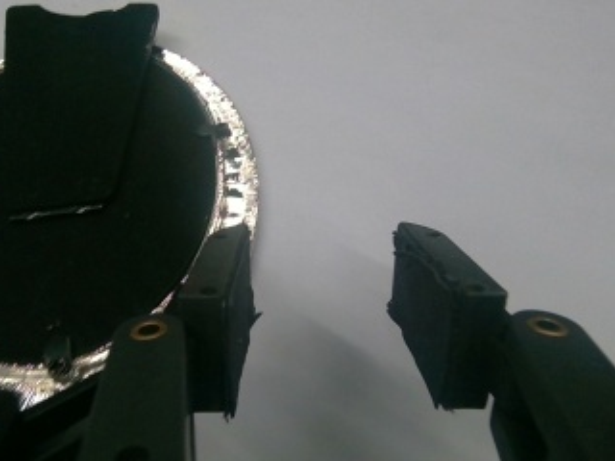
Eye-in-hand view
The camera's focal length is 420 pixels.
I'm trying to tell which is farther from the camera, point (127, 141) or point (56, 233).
point (127, 141)

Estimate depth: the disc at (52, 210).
147 mm

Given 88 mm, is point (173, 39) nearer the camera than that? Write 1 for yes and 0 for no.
0

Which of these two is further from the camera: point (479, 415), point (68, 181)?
point (68, 181)

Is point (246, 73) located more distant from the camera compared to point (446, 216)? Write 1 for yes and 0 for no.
1

